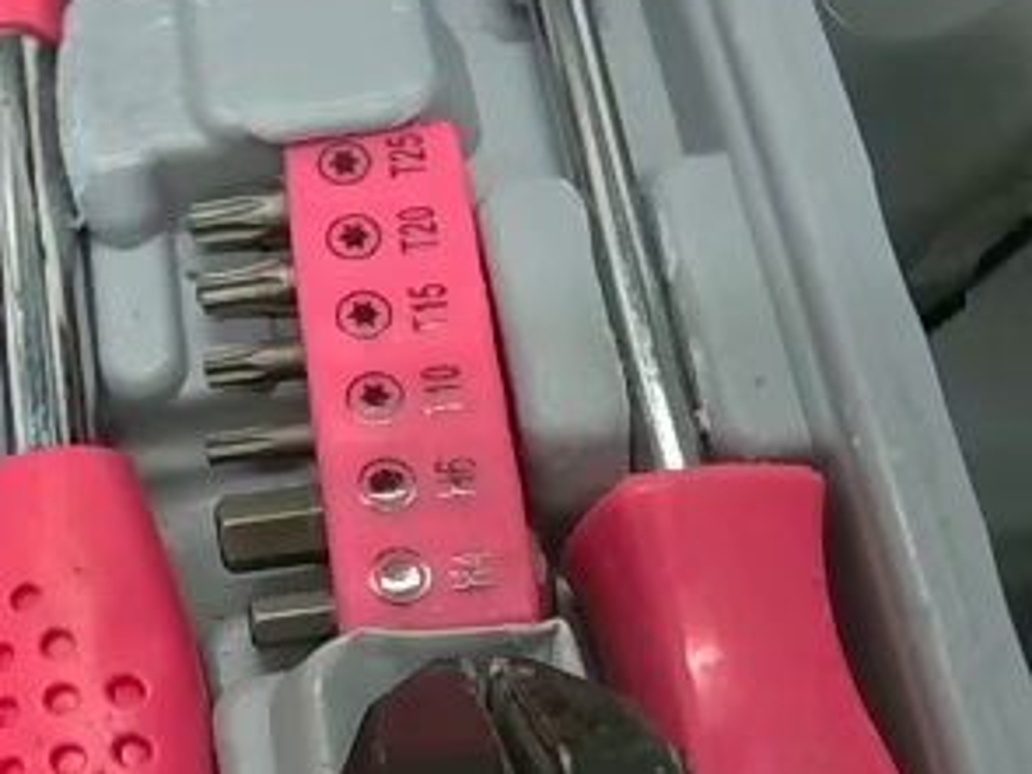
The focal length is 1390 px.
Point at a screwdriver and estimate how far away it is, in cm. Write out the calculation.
Position in the image: (694, 565)
Edge pixels: (588, 621), (822, 550)
Apparent size = sqrt((822 - 588)^2 + (621 - 550)^2) = 245 px
Actual size: about 1.8 cm
Depth = focal length * actual size / apparent size = 1390 * 1.8 / 245 = 10.2 cm
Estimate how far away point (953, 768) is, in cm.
10.1
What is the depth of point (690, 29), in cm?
12.8
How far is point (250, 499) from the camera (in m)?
0.112
